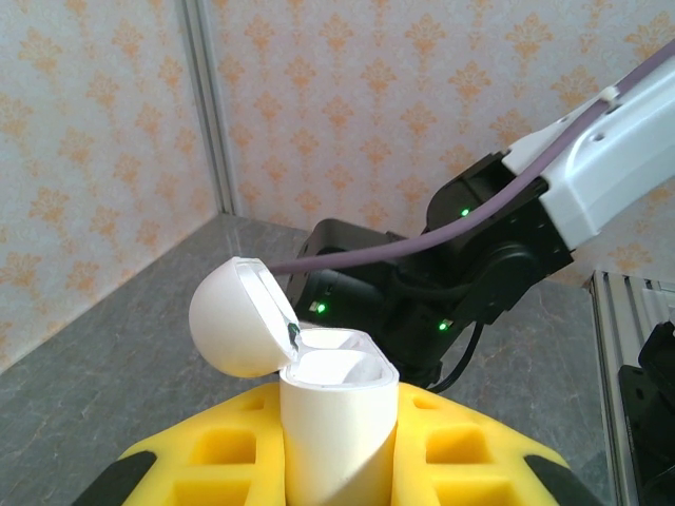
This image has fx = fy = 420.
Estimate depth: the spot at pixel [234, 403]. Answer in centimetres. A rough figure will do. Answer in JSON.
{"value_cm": 8}

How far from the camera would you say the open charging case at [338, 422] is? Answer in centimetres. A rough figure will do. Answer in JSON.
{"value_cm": 6}

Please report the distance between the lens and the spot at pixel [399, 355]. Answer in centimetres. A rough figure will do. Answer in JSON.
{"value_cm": 29}

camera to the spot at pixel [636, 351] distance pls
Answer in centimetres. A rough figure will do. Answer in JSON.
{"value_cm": 53}

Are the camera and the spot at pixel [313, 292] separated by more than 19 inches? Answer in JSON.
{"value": false}

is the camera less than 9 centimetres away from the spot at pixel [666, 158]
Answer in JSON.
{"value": false}

